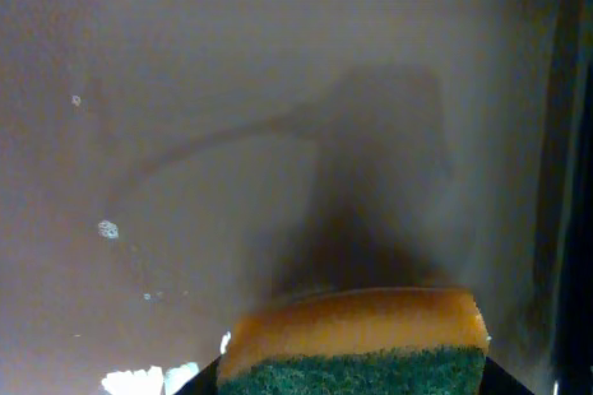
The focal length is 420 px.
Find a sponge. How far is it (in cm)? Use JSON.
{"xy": [351, 367], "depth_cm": 7.5}
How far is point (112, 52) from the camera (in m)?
0.089
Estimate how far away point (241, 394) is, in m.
0.076
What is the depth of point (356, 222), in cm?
9.5
